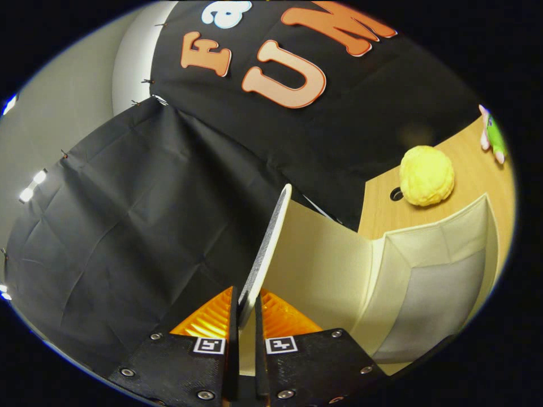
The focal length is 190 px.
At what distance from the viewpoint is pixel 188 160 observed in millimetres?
807

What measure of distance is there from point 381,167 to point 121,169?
123.4 cm

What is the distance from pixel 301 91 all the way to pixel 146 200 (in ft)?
2.755

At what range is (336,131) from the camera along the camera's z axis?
26.50 inches

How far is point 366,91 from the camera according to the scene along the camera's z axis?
45.4 centimetres

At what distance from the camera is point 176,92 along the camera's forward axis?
0.837 meters

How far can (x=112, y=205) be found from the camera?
2.069 feet

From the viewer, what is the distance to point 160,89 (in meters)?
0.853

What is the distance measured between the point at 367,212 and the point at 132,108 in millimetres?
1539

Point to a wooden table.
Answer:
(473, 169)

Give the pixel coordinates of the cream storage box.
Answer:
(439, 282)

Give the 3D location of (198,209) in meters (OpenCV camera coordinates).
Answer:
(-0.302, 0.027, 0.733)

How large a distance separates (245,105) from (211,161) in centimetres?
36.6

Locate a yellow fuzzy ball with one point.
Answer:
(426, 175)

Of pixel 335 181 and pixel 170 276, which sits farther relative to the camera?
pixel 335 181

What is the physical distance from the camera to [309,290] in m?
0.178

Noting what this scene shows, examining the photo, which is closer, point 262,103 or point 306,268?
point 306,268

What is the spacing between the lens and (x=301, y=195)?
0.954m

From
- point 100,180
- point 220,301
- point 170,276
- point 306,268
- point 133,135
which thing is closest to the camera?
point 220,301

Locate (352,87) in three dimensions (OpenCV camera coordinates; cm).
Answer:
(29.8, -45.6, 47.3)
